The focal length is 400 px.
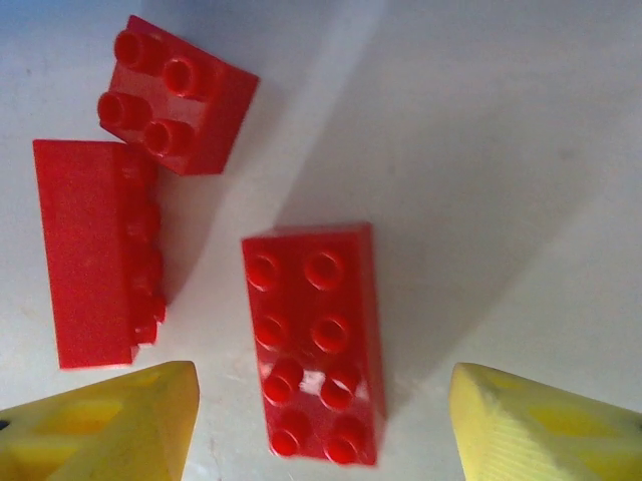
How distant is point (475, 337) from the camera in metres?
0.107

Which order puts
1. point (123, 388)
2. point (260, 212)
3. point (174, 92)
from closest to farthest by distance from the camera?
1. point (123, 388)
2. point (174, 92)
3. point (260, 212)

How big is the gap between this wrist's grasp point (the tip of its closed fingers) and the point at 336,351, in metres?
0.008

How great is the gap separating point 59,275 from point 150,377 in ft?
0.163

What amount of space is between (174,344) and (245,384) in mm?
30

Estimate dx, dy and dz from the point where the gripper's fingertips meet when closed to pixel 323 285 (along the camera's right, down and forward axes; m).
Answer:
(0.000, -0.023, 0.000)

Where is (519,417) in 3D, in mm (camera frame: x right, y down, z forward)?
(34, 30, 66)

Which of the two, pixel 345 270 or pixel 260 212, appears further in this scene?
pixel 260 212

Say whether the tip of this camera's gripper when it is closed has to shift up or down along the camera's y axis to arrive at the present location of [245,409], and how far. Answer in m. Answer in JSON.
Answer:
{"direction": "down", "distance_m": 0.025}

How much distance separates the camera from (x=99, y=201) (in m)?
0.107

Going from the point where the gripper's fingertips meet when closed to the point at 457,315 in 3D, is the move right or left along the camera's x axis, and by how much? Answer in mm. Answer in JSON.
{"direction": "right", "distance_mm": 37}

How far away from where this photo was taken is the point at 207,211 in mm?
126

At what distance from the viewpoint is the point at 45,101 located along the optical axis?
5.46 inches

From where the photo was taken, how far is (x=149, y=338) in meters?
0.123

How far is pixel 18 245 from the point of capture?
6.18 inches

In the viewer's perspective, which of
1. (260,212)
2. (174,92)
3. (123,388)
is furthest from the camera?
(260,212)

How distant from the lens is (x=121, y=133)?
10.7 centimetres

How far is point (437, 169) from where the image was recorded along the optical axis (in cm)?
10.2

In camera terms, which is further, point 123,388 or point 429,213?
point 429,213

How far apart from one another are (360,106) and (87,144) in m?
0.073

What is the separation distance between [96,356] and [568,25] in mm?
148

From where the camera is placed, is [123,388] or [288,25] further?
[288,25]

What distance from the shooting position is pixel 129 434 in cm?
6.3

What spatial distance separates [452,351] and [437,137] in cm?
5.8

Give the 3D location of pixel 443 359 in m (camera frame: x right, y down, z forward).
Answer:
(0.035, 0.034, 0.111)

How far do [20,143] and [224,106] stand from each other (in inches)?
3.77

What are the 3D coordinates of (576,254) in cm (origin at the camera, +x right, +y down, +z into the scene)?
(6.3, 0.3, 9.5)
